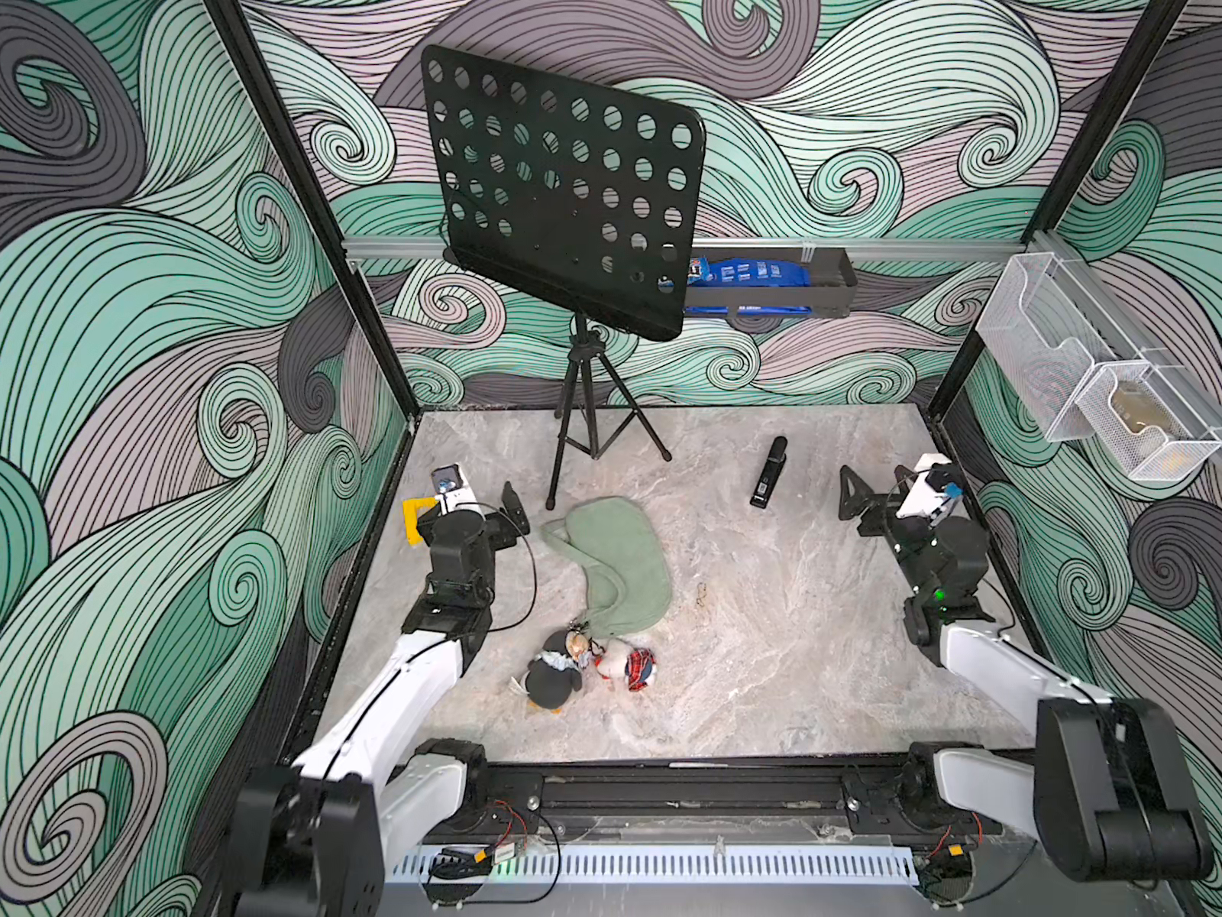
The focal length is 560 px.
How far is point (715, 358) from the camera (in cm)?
118.1
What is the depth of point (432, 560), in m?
0.614
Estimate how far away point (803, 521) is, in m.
1.046
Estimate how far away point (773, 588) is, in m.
0.955
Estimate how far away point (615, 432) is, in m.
1.072
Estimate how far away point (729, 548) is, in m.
1.012
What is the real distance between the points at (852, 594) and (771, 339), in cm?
52.2
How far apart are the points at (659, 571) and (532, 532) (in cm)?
25.3
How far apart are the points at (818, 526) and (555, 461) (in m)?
0.499
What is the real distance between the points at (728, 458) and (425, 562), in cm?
61.4
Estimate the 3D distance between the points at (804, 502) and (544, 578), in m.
0.509
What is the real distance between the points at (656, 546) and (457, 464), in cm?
41.5
